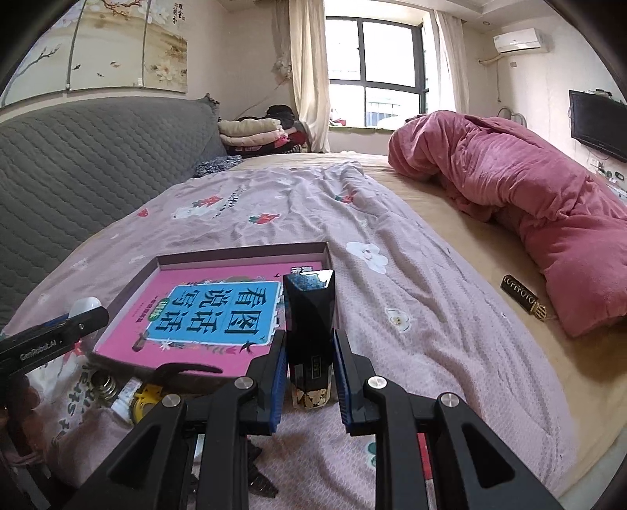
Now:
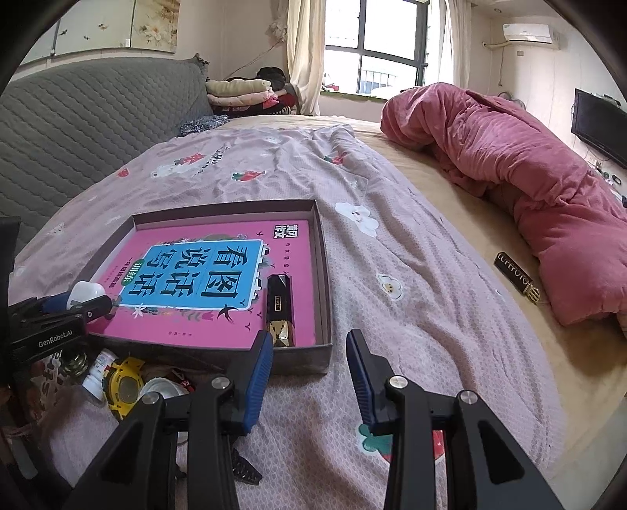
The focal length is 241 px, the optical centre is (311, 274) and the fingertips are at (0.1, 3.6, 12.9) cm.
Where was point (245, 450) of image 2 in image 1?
[263, 467]
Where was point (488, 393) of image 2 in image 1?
[493, 411]
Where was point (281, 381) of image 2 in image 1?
[298, 408]
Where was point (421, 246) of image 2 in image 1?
[427, 279]
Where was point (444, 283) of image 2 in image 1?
[451, 312]
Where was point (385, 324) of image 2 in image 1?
[393, 353]
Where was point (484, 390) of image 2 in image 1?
[489, 409]
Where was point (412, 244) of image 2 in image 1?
[419, 277]
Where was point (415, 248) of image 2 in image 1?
[422, 282]
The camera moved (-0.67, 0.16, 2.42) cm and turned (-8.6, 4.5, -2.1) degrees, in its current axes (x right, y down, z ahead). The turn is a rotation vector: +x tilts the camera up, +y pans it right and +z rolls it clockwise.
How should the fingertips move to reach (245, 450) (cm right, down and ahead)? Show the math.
In image 1: (263, 467)
Lens distortion: too large to triangulate
Depth ≈ 12.7 cm
Right of the camera ≈ -4.5 cm
Down from the camera ≈ 11.9 cm
Offset = (right, down, depth) - fingertips = (-4.5, 11.9, 12.7) - (0.1, 3.6, 12.9) = (-4.6, 8.3, -0.2) cm
Is that point where the fingertips would close? no
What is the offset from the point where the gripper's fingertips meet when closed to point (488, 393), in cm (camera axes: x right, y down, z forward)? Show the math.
In image 1: (493, 411)
Lens distortion: too large to triangulate
Depth ≈ 14.5 cm
Right of the camera ≈ 15.0 cm
Down from the camera ≈ 10.1 cm
Offset = (right, down, depth) - fingertips = (15.0, 10.1, 14.5) - (0.1, 3.6, 12.9) = (14.9, 6.5, 1.6) cm
Is that point where the fingertips would close? no
